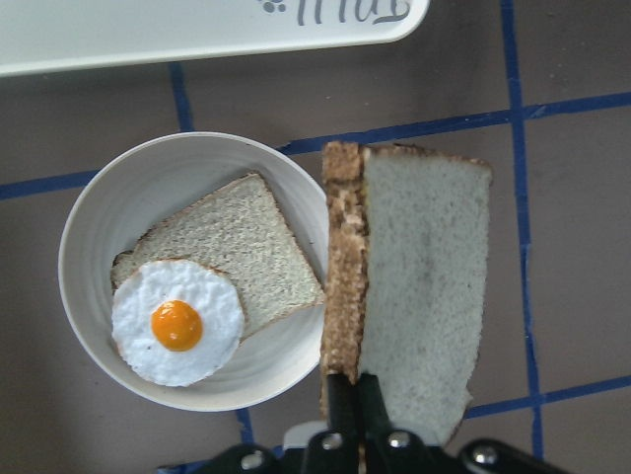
Looking from the bread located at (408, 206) in the image, is the fried egg up or down? down
Is the bread sitting left or right of the fried egg in the photo? right
Is the width of the fried egg too great for fingers that open to 5 cm? yes
Depth check: is the bread closer to or farther from the camera than the fried egg is? Answer closer or farther. closer
